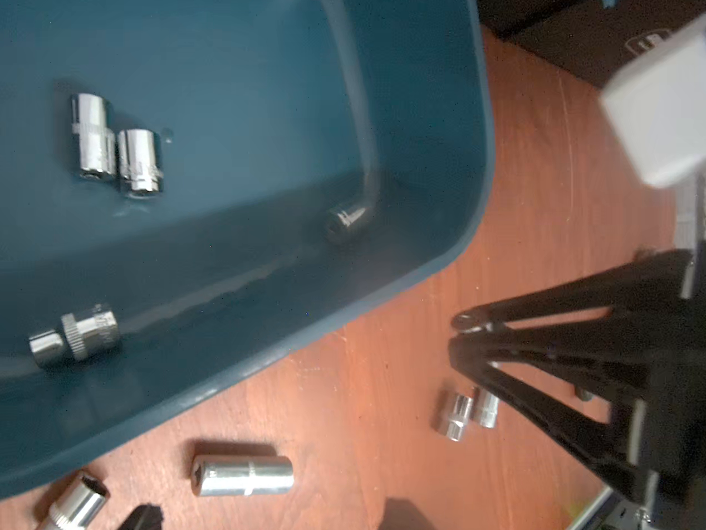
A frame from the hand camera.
What's the depth of point x=190, y=483 in this frame? Roughly is fine.

15 cm

Give the depth of point x=666, y=173 relative to the camera. Roughly is fine.

12 cm

Point x=583, y=206 or point x=31, y=496, farther from camera?

point x=583, y=206

Quick sanity check: point x=305, y=429 more than 30 cm out from the camera?

nope

What depth would a depth sensor at the camera report for point x=241, y=232? Roughly is fine.

17 cm

How far is point x=599, y=381 from me, looking through this camera? Roughly is fine.

14 cm

Roughly how far is point x=305, y=429 from point x=666, y=173 in the actual scene? Roughly is fine.

17 cm

